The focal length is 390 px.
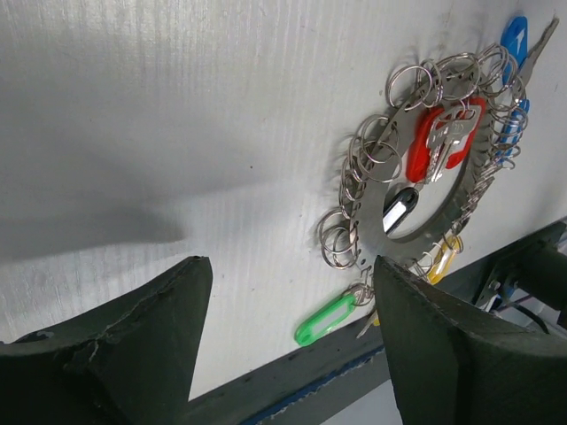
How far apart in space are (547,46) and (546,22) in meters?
0.023

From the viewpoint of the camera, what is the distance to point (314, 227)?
0.679 ft

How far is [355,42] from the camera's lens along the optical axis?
0.166 m

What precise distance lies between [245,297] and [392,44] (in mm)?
143

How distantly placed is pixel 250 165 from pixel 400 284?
3.21 inches

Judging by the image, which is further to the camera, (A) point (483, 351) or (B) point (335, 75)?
(B) point (335, 75)

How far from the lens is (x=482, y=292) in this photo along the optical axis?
43.9 centimetres

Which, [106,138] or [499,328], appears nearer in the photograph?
[499,328]

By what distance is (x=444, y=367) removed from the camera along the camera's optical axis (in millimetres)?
77

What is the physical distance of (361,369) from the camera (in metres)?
0.344

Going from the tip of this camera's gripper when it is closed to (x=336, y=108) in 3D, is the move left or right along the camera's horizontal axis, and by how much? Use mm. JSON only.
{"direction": "right", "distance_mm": 22}

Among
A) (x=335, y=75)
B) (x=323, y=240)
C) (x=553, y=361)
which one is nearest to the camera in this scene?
(x=553, y=361)

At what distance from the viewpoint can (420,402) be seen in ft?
0.299

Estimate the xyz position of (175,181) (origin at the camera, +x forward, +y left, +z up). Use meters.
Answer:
(0.143, 0.040, 0.012)

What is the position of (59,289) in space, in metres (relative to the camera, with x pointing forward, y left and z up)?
(0.135, 0.078, -0.027)

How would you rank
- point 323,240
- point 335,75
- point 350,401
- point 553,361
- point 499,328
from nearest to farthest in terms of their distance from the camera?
point 553,361 < point 499,328 < point 335,75 < point 323,240 < point 350,401

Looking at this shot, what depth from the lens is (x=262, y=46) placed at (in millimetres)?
140

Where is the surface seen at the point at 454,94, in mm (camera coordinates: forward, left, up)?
(213, -96, 66)

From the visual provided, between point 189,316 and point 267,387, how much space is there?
162 mm

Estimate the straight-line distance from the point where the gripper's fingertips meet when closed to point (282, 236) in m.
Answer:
0.046

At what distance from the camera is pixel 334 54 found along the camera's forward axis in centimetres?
16.2

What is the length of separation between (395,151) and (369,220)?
0.143 feet

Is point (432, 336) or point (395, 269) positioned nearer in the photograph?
point (432, 336)

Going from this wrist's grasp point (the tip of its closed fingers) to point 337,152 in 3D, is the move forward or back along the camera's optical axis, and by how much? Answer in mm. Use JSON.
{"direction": "forward", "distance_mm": 42}

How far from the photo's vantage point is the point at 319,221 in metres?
0.208

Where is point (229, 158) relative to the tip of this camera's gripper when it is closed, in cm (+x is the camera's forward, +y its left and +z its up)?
(0.5, 2.4, 4.1)

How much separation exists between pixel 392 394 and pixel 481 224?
0.227 m
